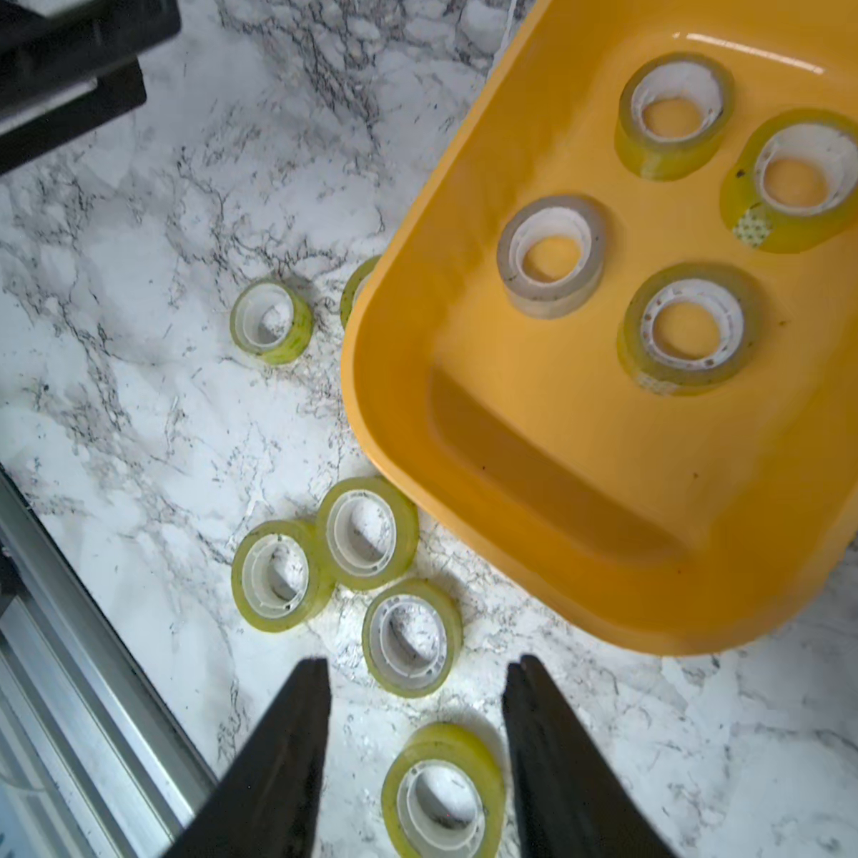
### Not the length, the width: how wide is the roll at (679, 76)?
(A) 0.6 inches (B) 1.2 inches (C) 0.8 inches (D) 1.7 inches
D

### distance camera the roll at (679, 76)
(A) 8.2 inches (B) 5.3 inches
A

